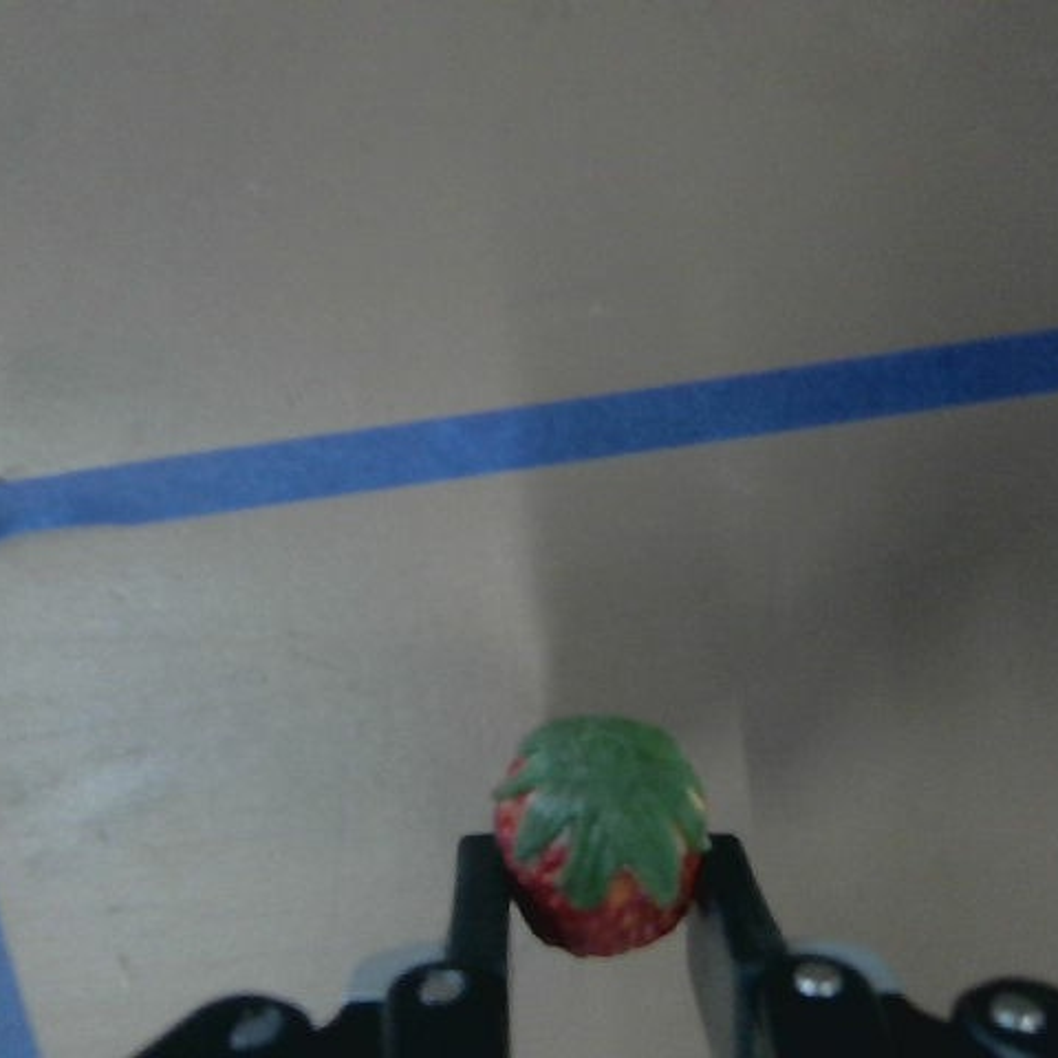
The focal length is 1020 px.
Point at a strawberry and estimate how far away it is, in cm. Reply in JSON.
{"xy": [598, 814], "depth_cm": 13.0}
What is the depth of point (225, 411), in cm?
16.2
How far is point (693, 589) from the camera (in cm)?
17.0
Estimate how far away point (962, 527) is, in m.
0.17
